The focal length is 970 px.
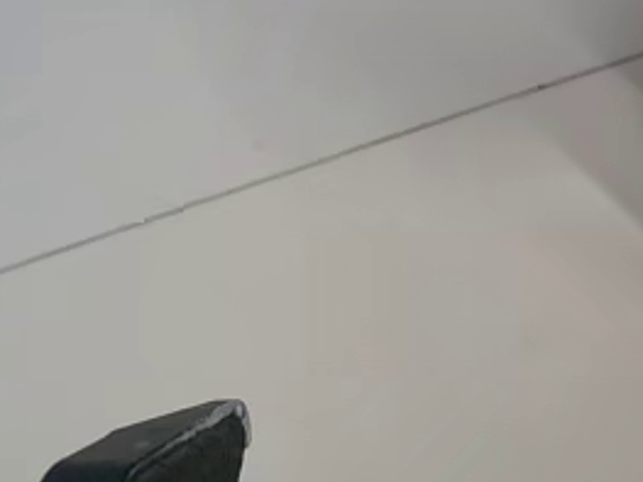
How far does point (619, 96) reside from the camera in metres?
0.282

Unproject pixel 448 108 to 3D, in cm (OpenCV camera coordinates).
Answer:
(3.9, -4.0, 29.5)

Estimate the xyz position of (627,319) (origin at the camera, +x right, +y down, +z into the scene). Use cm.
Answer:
(6.9, 1.7, 21.1)

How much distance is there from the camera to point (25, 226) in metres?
0.288

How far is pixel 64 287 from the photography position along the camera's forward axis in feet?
0.858

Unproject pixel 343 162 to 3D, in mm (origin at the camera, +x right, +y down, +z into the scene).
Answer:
(7, -22, 283)

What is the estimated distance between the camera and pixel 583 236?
0.237m

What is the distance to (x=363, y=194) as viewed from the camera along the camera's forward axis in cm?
26.8

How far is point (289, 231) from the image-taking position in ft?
0.860

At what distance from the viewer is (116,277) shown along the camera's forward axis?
0.260 m

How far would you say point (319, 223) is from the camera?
0.858ft

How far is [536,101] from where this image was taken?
0.289 m
